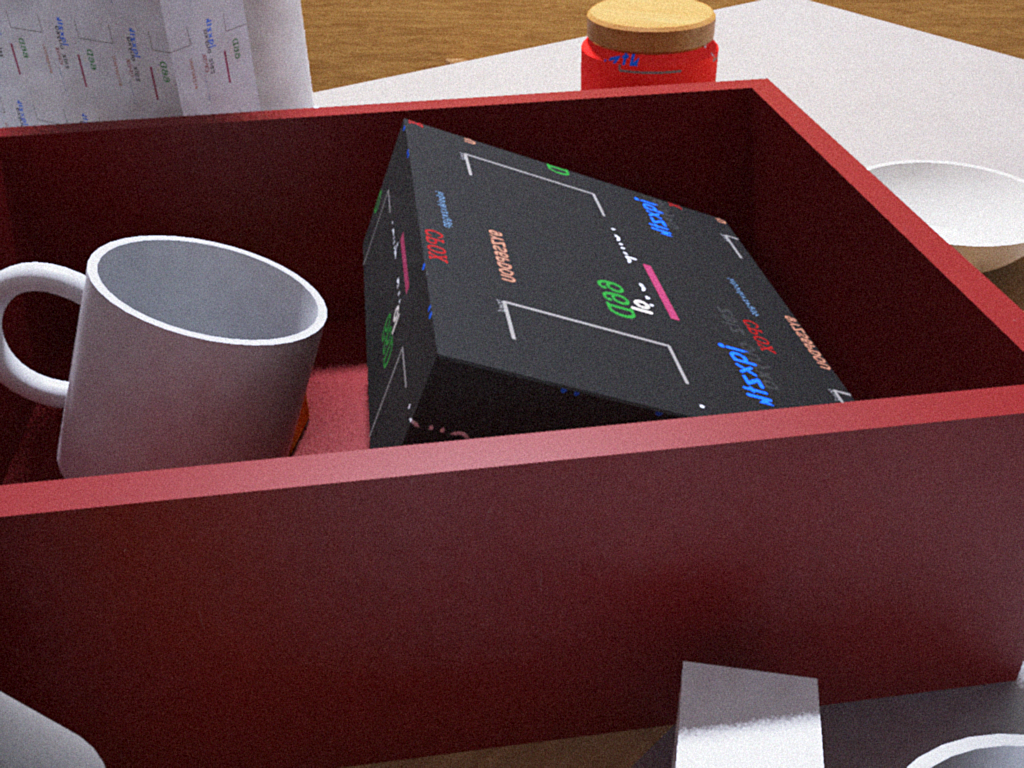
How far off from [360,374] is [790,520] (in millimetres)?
279

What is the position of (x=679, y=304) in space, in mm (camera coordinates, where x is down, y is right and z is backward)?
(-32, 67, -407)

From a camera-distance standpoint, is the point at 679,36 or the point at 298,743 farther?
the point at 679,36

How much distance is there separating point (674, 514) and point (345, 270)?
310 millimetres

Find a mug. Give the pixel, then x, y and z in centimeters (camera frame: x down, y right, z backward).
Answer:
(165, 371), at (-0.4, -11.4, -33.7)

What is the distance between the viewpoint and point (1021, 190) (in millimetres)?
627

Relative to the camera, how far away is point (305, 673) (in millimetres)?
310

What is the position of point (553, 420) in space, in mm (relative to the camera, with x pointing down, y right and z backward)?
(12, 13, -323)

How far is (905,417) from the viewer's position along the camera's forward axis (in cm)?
29.0

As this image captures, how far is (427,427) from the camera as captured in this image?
318 millimetres

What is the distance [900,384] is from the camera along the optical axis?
39.8 centimetres

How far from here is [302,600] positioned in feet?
0.96

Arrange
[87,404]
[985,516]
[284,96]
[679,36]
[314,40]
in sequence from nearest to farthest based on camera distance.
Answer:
1. [985,516]
2. [87,404]
3. [679,36]
4. [284,96]
5. [314,40]

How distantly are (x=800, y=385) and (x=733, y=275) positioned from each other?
9.0 cm

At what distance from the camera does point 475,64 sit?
0.96 m

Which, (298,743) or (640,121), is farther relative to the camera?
(640,121)

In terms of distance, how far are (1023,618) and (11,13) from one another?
569 mm

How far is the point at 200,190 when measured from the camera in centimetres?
51.8
